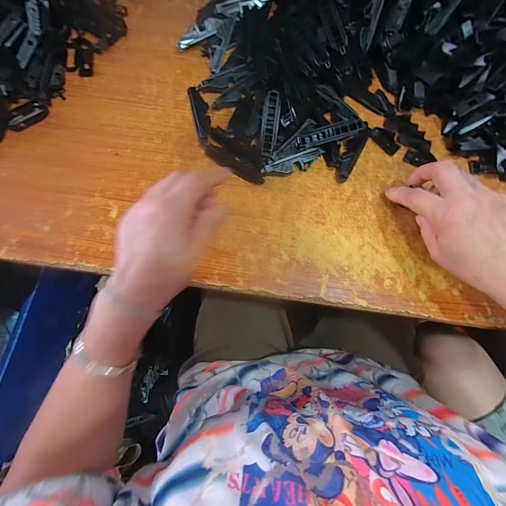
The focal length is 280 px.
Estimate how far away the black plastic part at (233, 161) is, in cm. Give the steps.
Edges: (204, 148), (264, 181)
Actual size ≈ 8.4 cm
Size in pixels = √((264 - 204)² + (181 - 148)²) = 68 px
Distance = focal length · actual size / size in pixels = 280 · 8.4 / 68 = 34.6 cm
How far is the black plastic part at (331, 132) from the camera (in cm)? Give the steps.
Edges: (295, 144), (365, 123)
Actual size ≈ 8.8 cm
Size in pixels = √((365 - 295)² + (144 - 123)²) = 73 px
Distance = focal length · actual size / size in pixels = 280 · 8.8 / 73 = 33.8 cm
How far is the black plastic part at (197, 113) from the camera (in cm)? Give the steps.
Edges: (192, 86), (206, 145)
Actual size ≈ 7.8 cm
Size in pixels = √((206 - 192)² + (145 - 86)²) = 61 px
Distance = focal length · actual size / size in pixels = 280 · 7.8 / 61 = 35.8 cm
